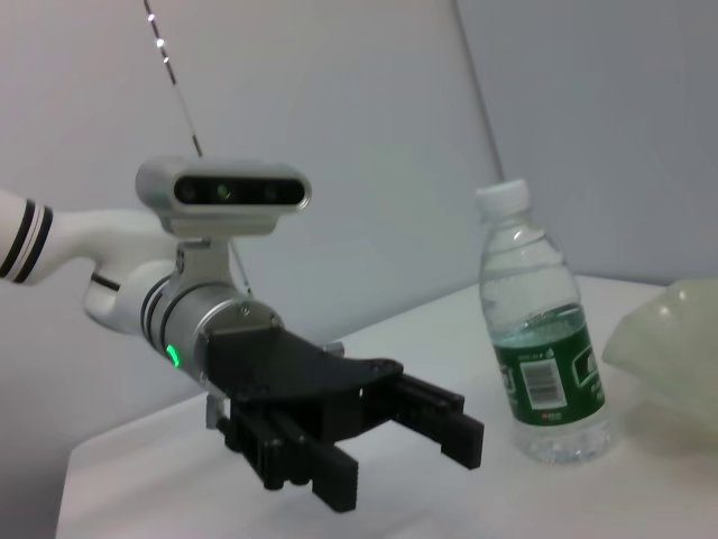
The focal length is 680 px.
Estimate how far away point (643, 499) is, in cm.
36.9
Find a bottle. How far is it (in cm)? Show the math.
Location: (541, 337)
Opposite edges: (501, 184), (570, 459)
Apparent span = sqrt((570 - 501)**2 + (459 - 184)**2) = 284 px
Physical span ~ 17.3 cm
Distance = focal length * physical span / apparent span = 680 * 17.3 / 284 = 41.4 cm
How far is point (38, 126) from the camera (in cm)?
73.6
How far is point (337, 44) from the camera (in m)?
0.814
